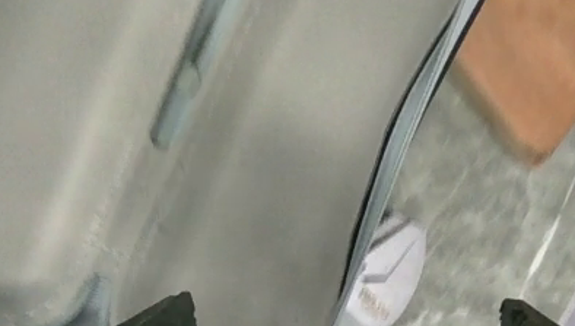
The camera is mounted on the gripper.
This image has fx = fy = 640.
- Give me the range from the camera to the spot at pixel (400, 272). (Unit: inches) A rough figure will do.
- 10 in.
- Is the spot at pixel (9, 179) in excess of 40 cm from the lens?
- Nope.
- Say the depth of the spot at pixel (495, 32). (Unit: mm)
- 245 mm.
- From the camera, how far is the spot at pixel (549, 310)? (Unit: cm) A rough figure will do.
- 31 cm.
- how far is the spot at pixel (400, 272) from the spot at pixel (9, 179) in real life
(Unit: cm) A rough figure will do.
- 15 cm.
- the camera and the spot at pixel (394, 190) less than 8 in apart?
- Nope.
